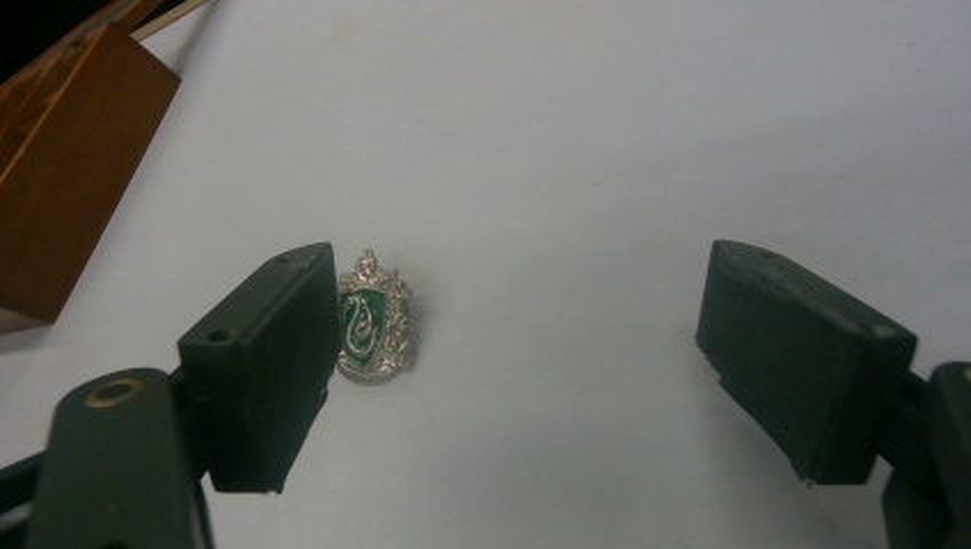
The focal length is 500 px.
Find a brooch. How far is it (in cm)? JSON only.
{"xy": [372, 291], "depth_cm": 15.3}
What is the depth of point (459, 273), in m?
0.16
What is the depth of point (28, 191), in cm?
26.8
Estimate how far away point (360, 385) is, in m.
0.15
